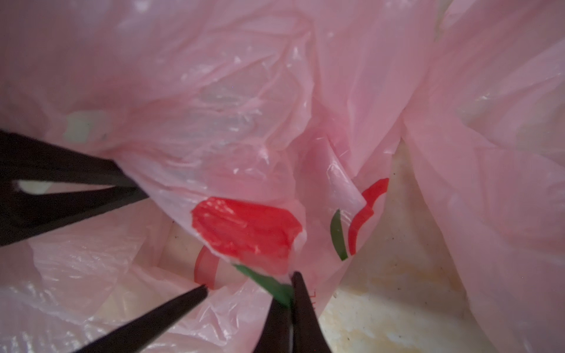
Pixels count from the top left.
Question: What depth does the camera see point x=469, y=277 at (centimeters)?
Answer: Somewhere near 13.4 centimeters.

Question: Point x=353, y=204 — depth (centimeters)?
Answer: About 15.4 centimeters.

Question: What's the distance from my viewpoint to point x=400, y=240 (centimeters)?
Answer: Around 15.1 centimeters.

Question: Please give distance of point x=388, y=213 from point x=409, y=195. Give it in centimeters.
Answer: Just about 2.1 centimeters.

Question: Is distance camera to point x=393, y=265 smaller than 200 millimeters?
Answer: yes

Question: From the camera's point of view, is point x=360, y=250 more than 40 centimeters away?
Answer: no

